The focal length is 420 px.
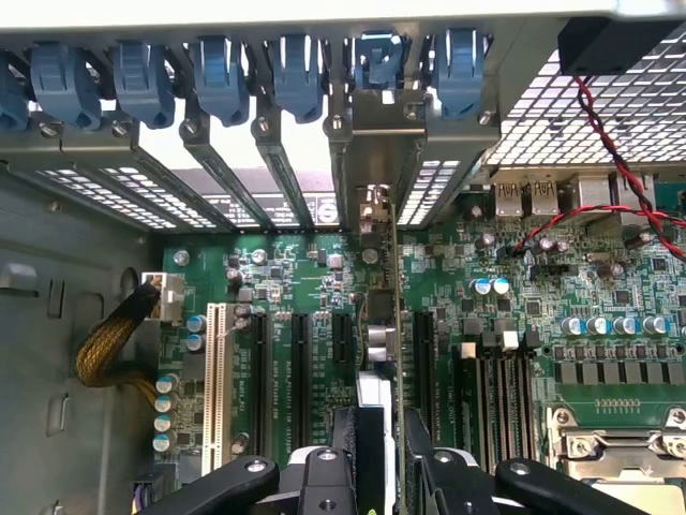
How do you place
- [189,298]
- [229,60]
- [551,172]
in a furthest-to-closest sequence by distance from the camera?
[189,298], [551,172], [229,60]

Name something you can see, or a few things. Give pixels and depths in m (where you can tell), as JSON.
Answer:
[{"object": "CPU socket", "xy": [622, 445], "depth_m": 0.201}, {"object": "green motherboard", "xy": [279, 274], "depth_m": 0.222}, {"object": "gpu", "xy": [391, 322]}]

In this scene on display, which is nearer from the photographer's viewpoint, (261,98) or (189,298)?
(261,98)

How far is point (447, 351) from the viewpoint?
21.4 cm

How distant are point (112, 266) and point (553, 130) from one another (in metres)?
0.195

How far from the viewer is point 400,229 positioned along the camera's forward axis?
0.729ft

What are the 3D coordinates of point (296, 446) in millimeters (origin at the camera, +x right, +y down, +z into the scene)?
(-23, 91, 208)

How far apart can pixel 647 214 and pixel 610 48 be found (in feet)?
0.160

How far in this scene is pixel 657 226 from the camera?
0.379 feet

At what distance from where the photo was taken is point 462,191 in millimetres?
206

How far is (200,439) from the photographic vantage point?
0.209 m

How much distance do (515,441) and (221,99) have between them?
0.198 meters

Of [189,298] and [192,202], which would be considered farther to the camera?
[189,298]

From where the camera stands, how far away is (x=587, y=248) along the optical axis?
22.0 centimetres

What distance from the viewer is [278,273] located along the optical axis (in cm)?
22.2

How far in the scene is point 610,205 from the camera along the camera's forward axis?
0.194m

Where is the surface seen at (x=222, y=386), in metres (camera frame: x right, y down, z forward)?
(-0.058, 0.060, 0.204)

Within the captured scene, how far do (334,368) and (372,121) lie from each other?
0.137m
